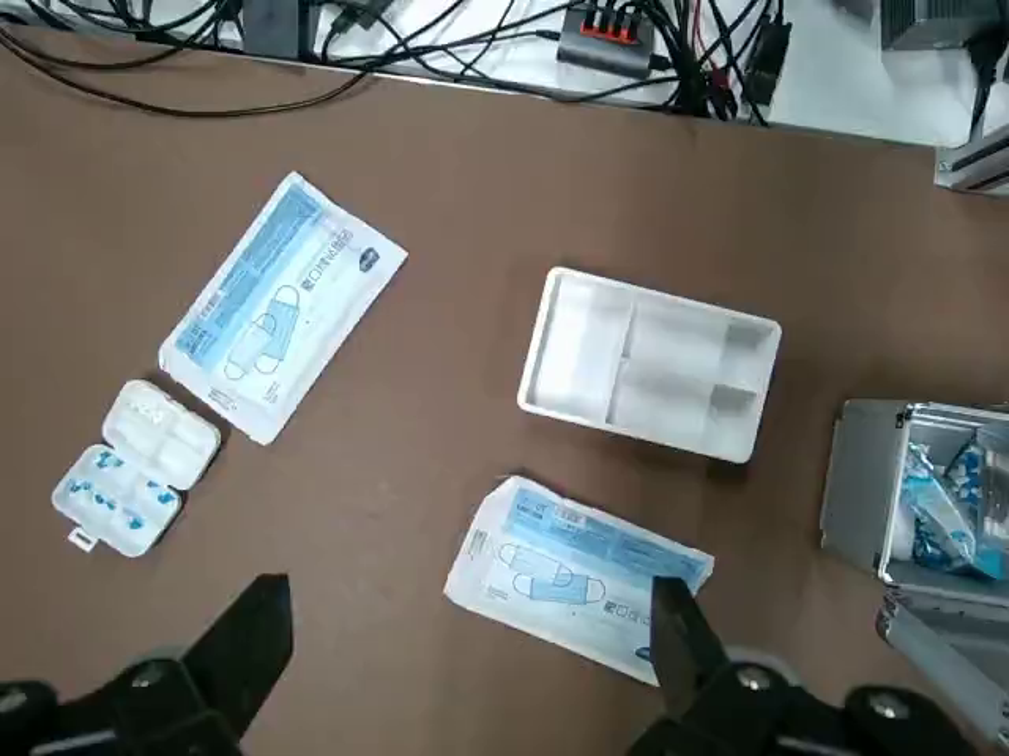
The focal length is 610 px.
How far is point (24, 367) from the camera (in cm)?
62.7
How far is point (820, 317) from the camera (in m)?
0.629
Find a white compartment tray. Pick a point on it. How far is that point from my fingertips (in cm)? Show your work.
Where the fingertips would meet: at (474, 584), depth ≈ 15.6 cm
White compartment tray: at (632, 361), depth ≈ 62.2 cm
Forward = object depth - fingertip depth = 62.2 - 15.6 = 46.6 cm
Right of the fingertips ≈ 13.6 cm
Down from the fingertips ≈ -7.6 cm
Total distance = sqrt(forward^2 + right^2 + down^2) = sqrt(46.6^2 + 13.6^2 + (-7.6)^2) = 49.1 cm
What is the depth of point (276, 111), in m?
0.631
